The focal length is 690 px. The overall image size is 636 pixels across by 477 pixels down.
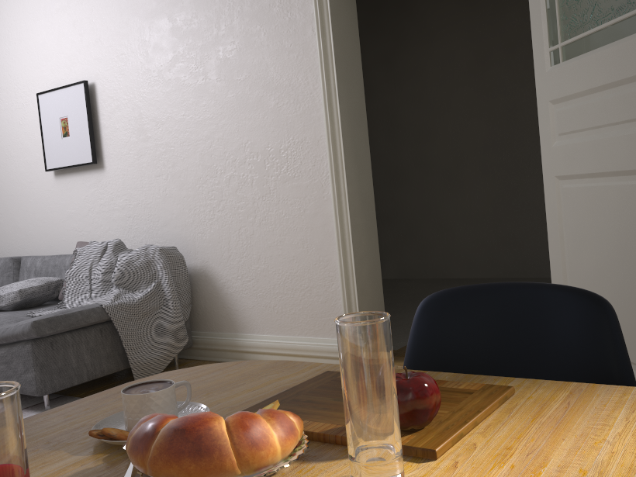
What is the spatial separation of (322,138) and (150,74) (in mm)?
1428

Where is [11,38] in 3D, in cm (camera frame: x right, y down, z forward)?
(-235, -153, 532)

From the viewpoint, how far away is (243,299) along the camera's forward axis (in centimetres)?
419

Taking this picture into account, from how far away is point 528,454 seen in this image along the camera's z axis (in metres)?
0.60

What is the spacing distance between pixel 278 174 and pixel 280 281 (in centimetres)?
62

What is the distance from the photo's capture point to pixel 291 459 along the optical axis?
0.62 metres

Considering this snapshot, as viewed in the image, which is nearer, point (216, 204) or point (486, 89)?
point (216, 204)

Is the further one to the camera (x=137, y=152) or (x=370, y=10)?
(x=370, y=10)

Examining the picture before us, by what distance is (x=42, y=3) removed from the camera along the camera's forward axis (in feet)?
16.5

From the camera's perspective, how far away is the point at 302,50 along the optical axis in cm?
373

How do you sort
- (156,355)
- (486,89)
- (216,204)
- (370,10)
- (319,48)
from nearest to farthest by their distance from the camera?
(319,48) → (156,355) → (216,204) → (486,89) → (370,10)

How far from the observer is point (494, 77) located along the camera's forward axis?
21.5ft

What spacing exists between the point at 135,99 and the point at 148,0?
2.09 ft

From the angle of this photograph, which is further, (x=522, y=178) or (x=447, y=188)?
(x=447, y=188)

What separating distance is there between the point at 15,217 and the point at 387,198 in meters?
3.67

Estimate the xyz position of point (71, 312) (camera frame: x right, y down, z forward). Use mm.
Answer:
(-1293, 386, 3661)

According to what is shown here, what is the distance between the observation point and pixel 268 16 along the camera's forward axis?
3845mm

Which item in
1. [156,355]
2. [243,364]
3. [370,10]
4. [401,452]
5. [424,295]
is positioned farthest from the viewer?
[370,10]

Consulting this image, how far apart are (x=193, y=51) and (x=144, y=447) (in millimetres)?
3898

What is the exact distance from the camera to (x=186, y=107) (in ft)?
14.1

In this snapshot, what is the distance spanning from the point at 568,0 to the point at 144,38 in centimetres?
279

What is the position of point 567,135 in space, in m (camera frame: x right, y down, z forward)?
(1.02, -0.42, 2.76)

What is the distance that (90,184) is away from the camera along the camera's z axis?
4.94 meters
